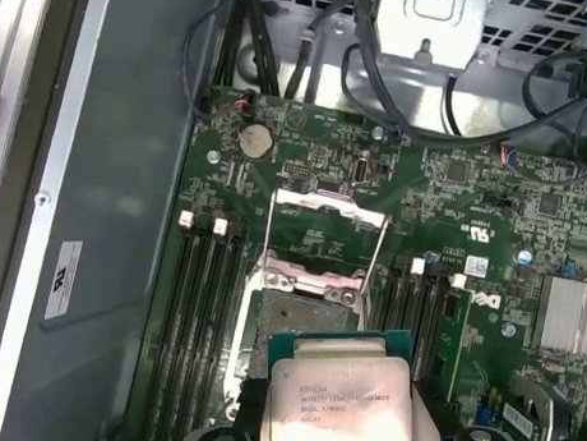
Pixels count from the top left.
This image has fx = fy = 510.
is point (35, 389) nearer to camera compared to the cpu cover located at (329, 201) Answer: Yes.
Looking at this photo, what's the depth of point (260, 262)? Tell me briefly. Answer: The range from the camera to point (260, 262) is 305 millimeters.
Using depth, how far is point (505, 396) from the cpu cover located at (329, 201)? Tell me briefly. Answer: The distance from point (505, 396) to the cpu cover located at (329, 201) is 144 millimeters.
Estimate the camera's range to point (211, 421). Tell me briefly. Answer: From where the picture was taken, point (211, 421) is about 304 millimeters away.
What's the range from the camera to point (28, 272)? Tell me briefly. Answer: The depth of point (28, 272) is 162 millimeters.
Depth estimate for point (305, 194), please. Tell me briefly. Answer: In camera coordinates, point (305, 194) has a depth of 303 millimeters.
How far would I have to move to get from point (35, 389) to point (305, 194) in a straight line? Tell me briefly. Answer: Straight-line distance, point (35, 389) to point (305, 194): 169 millimeters.
